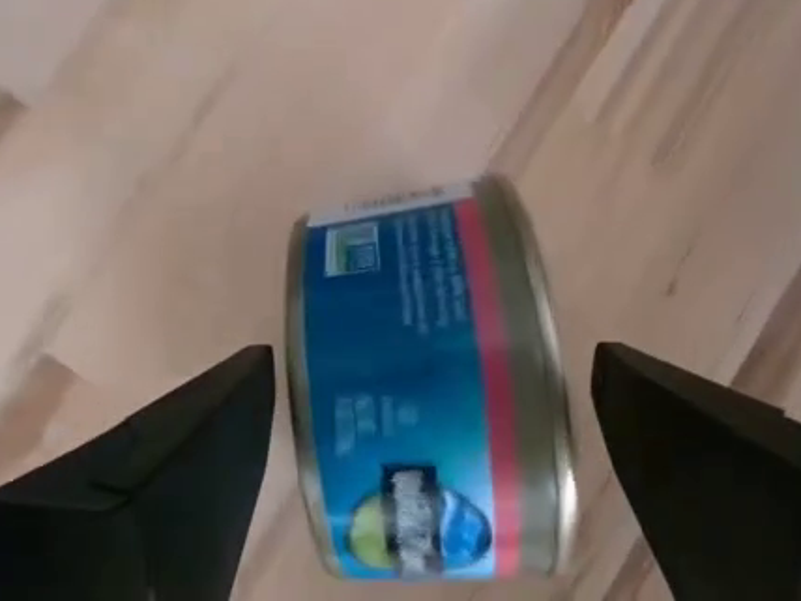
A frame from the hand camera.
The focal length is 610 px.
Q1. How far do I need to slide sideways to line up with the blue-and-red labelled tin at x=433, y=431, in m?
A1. Approximately 0.003 meters left.

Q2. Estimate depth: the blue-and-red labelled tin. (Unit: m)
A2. I'd estimate 0.095 meters.

